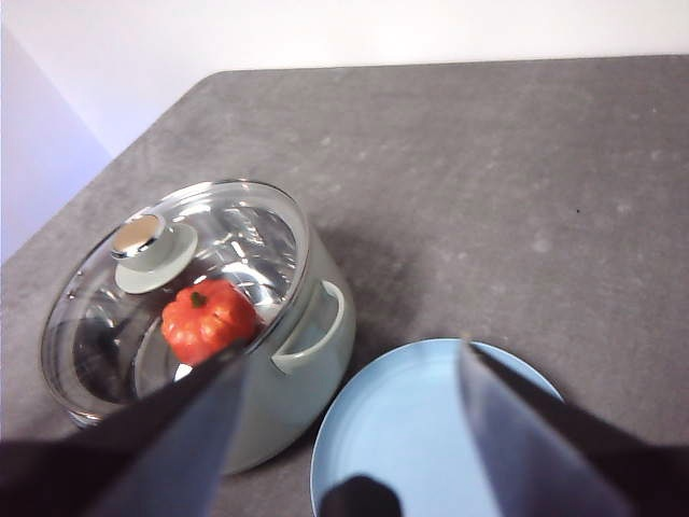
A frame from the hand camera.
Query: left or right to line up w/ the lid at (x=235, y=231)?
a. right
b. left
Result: b
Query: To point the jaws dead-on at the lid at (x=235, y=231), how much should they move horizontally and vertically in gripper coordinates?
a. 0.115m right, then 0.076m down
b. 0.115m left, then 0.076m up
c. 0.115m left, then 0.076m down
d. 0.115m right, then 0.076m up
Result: c
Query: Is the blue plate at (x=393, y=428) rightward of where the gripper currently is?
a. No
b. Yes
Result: b
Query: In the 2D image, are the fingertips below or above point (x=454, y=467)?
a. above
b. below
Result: a
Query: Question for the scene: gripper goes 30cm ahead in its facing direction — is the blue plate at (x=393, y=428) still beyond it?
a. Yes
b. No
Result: b
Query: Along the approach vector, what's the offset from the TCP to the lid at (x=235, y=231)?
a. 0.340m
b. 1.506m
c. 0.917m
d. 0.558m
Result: a
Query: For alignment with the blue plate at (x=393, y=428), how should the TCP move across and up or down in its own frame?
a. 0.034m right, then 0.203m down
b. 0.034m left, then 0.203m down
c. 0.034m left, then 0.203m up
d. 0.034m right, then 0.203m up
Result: a
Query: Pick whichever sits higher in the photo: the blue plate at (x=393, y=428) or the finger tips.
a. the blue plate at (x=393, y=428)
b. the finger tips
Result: b
